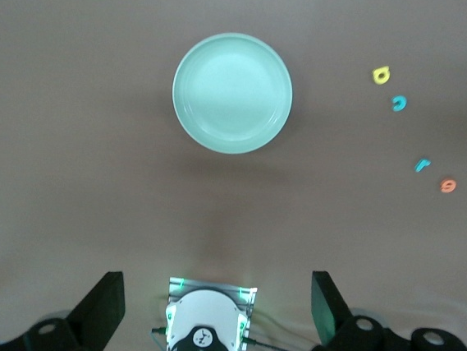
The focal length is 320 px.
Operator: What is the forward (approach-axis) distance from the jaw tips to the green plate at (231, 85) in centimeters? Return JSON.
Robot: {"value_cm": 39.1}
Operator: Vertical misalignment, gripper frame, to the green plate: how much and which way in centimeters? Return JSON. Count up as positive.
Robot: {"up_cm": 15.0}
